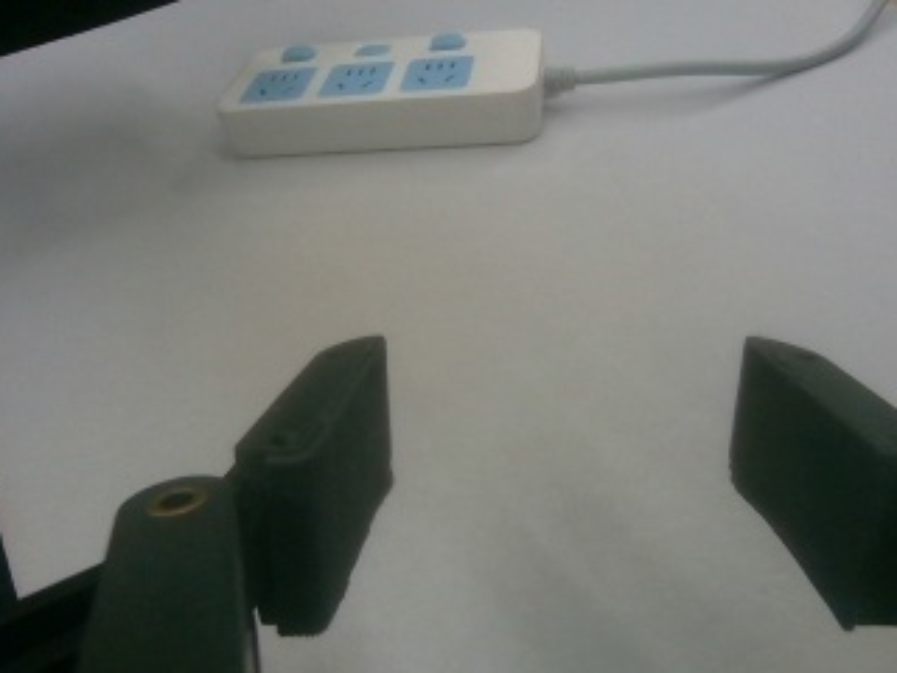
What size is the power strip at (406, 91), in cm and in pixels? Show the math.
Real span ≈ 16.2 cm
Endpoints: (219, 103), (541, 84)
Span in pixels = sqrt((541 - 219)^2 + (103 - 84)^2) = 323 px
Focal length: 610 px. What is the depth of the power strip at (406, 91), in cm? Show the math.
Distance = focal length * real span / span in pixels = 610 * 16.2 / 323 = 30.6 cm
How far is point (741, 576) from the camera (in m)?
0.163
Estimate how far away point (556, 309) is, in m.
0.230
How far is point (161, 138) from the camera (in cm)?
33.7
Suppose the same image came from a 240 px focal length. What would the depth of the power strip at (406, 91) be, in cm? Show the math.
Distance = focal length * real span / span in pixels = 240 * 16.2 / 323 = 12.0 cm
